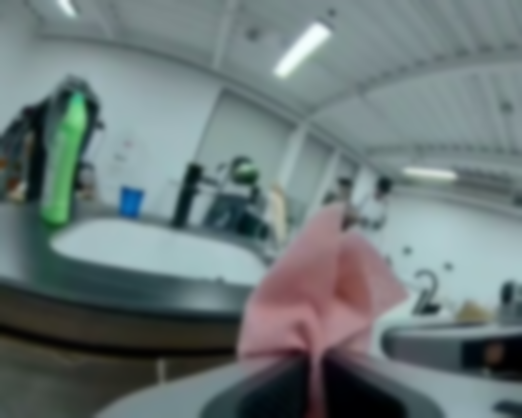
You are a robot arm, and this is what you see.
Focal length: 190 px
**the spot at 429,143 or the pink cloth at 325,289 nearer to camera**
pink cloth at 325,289

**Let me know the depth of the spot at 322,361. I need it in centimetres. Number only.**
7.6

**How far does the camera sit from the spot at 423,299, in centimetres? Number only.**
85.0

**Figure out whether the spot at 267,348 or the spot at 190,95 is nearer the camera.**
spot at 267,348

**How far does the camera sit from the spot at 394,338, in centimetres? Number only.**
10.1

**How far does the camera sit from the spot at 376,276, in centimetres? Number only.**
10.2

